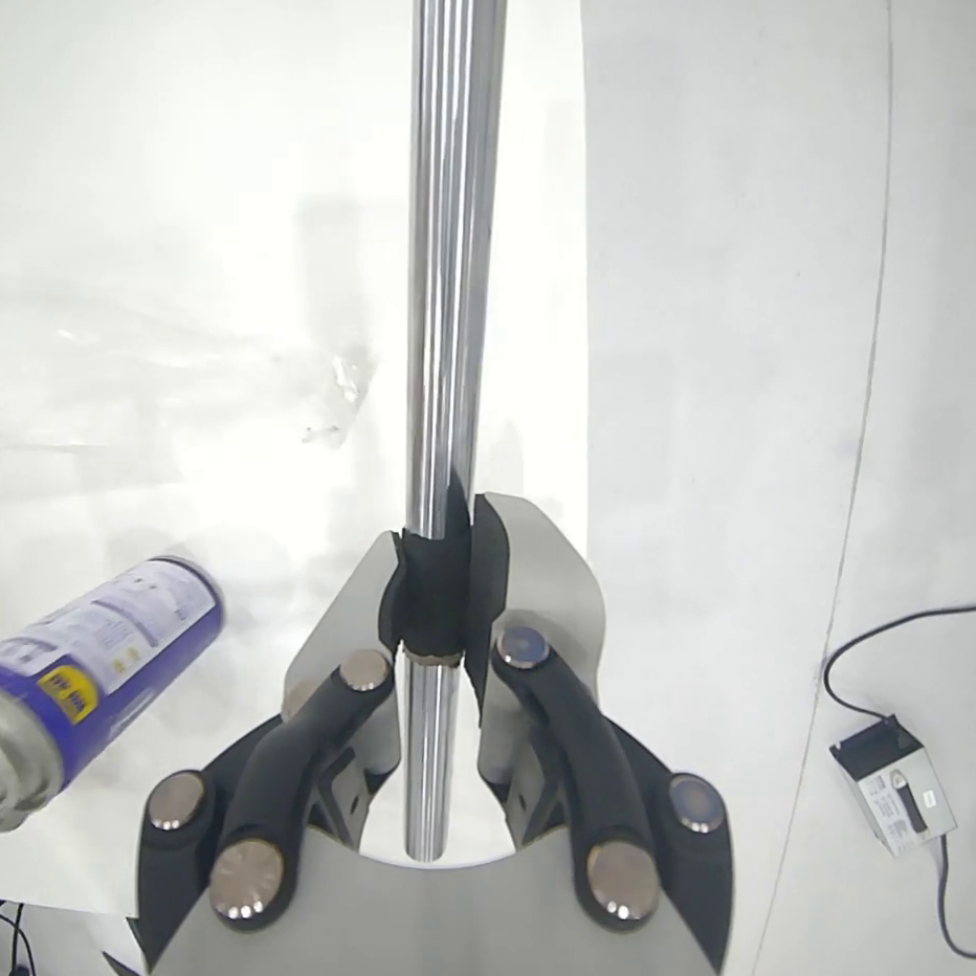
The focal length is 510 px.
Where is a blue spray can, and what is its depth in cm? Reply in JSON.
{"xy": [9, 728], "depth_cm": 12.4}
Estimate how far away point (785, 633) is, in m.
0.803
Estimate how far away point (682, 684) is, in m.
0.847
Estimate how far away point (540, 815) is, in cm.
7.5
